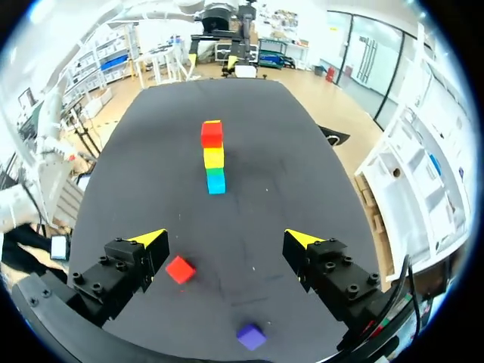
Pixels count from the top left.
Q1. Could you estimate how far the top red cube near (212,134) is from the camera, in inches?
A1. 8.7 in.

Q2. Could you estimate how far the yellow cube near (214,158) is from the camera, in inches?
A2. 9.7 in.

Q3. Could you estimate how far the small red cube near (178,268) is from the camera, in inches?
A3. 7.4 in.

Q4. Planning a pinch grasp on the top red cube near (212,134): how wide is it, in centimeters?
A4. 3.0 cm.

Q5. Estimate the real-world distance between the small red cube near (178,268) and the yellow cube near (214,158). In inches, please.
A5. 6.9 in.

